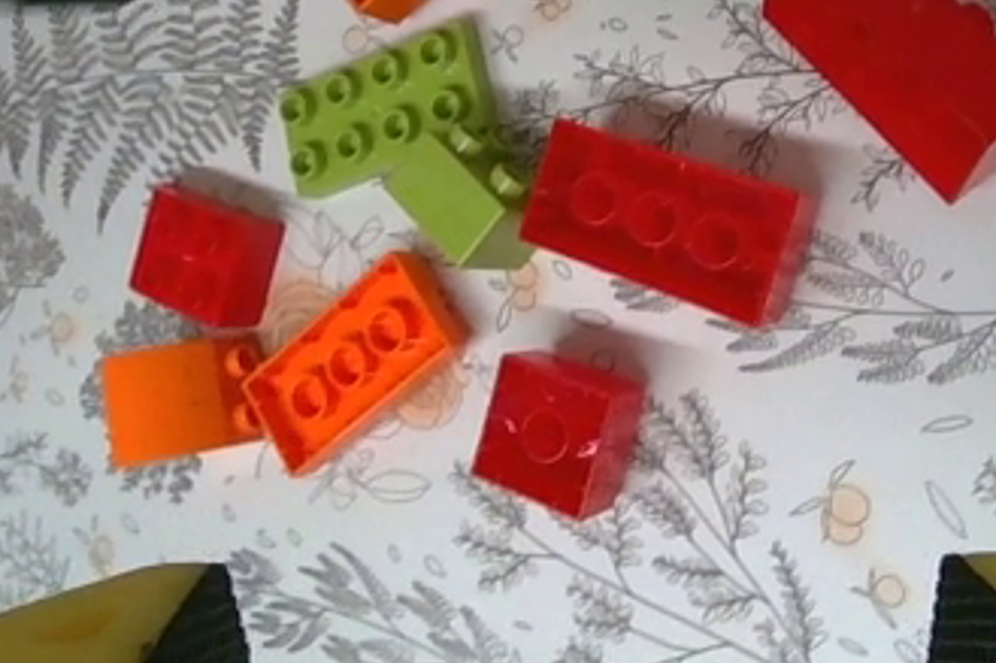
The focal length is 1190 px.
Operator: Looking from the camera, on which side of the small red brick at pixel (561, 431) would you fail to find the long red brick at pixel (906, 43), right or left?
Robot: Left.
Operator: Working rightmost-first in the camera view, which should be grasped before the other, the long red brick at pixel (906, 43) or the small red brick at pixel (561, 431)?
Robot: The long red brick.
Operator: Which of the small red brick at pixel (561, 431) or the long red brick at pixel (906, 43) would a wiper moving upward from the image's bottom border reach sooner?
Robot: The small red brick.
